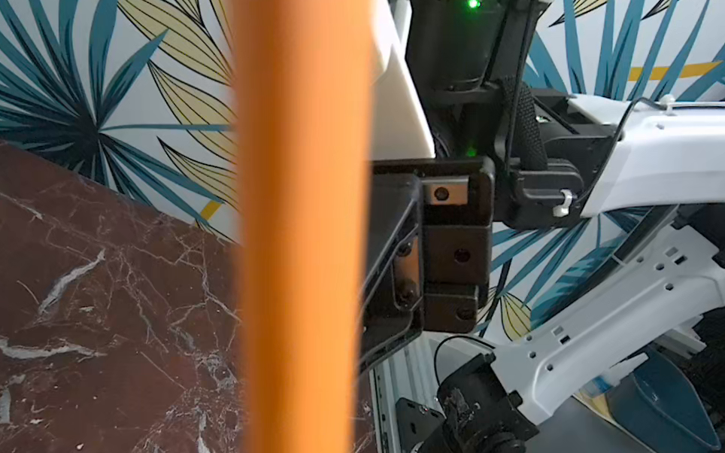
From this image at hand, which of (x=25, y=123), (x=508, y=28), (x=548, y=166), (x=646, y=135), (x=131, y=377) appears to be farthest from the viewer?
(x=25, y=123)

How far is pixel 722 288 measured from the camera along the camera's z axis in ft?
1.425

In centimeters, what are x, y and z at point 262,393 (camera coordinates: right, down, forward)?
(-1.3, 2.1, 6.4)

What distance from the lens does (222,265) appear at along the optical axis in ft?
2.181

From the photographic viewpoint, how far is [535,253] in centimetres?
82.1

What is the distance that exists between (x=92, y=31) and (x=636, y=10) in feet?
2.103

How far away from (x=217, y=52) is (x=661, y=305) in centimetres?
53.6

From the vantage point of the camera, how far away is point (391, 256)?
191mm

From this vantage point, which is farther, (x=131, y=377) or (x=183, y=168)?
(x=183, y=168)

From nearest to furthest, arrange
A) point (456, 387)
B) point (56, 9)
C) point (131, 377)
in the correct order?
point (131, 377) → point (456, 387) → point (56, 9)

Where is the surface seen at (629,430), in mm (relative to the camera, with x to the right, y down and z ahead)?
(440, 324, 874)

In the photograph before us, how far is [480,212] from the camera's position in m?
0.218

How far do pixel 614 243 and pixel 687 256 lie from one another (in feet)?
1.278

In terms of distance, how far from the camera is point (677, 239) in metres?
0.458

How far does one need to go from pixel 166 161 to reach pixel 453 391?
0.479 metres

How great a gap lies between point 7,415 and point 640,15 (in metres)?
0.764

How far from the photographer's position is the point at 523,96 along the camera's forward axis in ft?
0.994

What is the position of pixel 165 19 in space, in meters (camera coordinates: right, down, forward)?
(-0.242, -0.230, 0.623)

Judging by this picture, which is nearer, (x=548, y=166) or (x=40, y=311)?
(x=548, y=166)

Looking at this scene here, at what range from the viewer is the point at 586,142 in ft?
1.034

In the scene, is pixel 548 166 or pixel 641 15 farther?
pixel 641 15

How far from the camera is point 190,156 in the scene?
698mm

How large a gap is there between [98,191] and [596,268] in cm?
74.4
